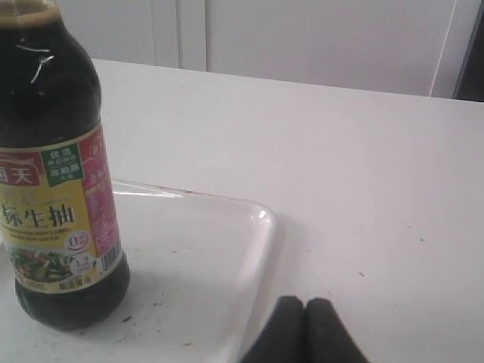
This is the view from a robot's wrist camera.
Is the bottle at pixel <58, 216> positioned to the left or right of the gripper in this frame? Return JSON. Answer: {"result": "left"}
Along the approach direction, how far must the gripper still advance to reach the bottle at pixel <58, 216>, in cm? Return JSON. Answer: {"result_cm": 13.8}
